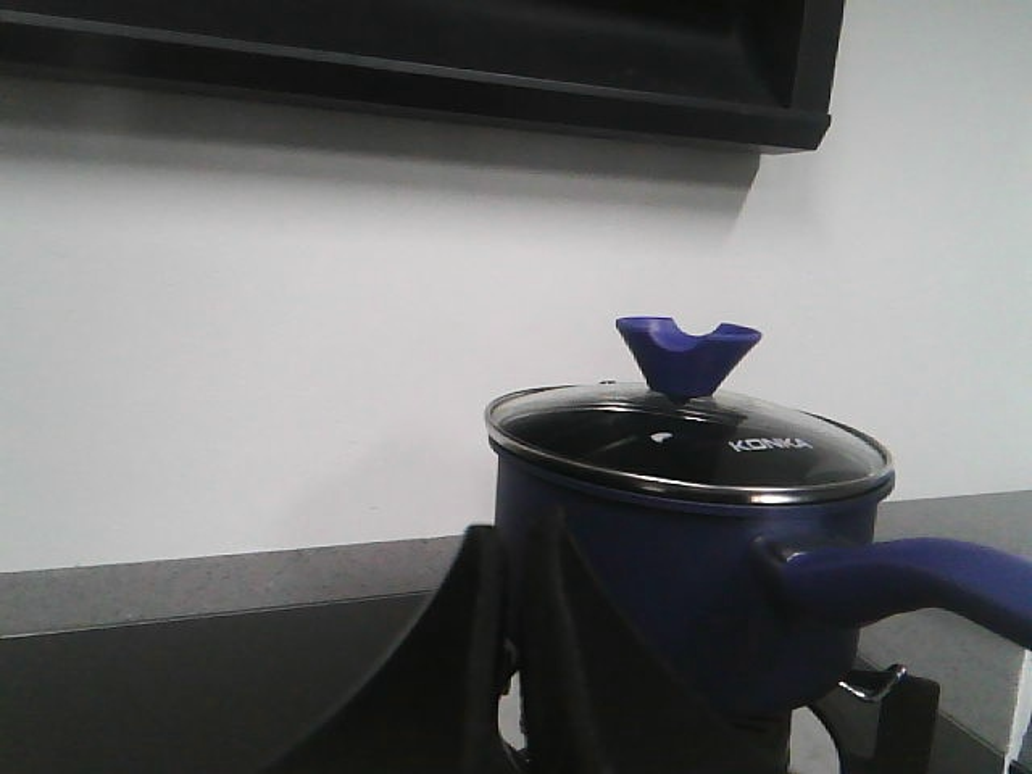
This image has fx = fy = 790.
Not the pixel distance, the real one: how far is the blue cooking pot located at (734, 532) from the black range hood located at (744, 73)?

421 millimeters

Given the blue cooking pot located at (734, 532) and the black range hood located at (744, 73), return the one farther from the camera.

the black range hood

